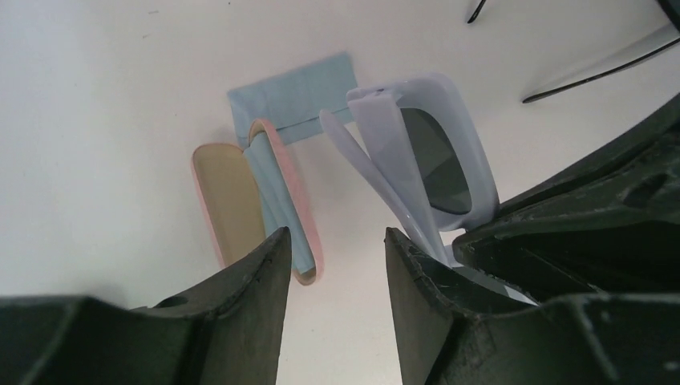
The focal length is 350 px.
Am I right that pixel x=607, y=111 is closer to the camera than pixel x=72, y=269, or not?
A) No
B) Yes
B) Yes
Kindly provide the distance between pixel x=419, y=113 and pixel x=260, y=28.
A) 51 inches
B) 26 inches
C) 13 inches
C) 13 inches
How do pixel x=419, y=113 and pixel x=6, y=265 compare, which is closer to the camera?
A) pixel x=419, y=113
B) pixel x=6, y=265
A) pixel x=419, y=113
How far from the camera would you say pixel x=292, y=89 is?
A) 14 inches
B) 8 inches
A) 14 inches
Depth reading at pixel x=32, y=189?
A) 28 inches
B) 9 inches
C) 16 inches
C) 16 inches
